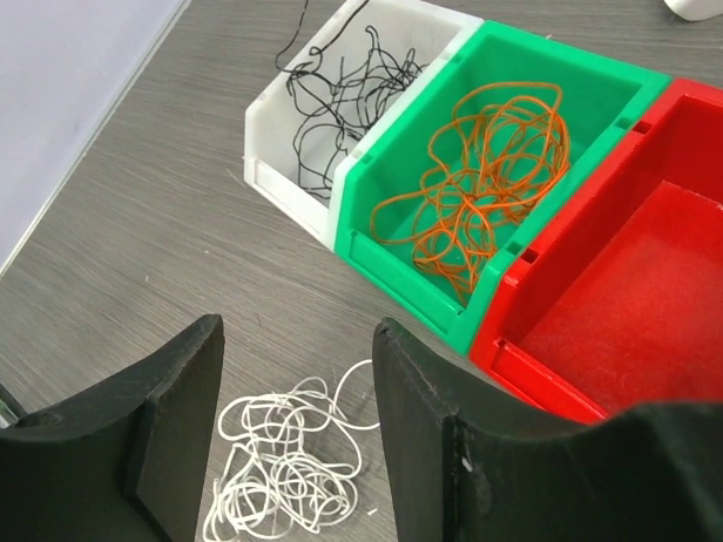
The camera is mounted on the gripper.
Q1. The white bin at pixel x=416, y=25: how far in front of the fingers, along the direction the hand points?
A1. 296mm.

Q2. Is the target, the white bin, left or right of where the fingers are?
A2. Right.

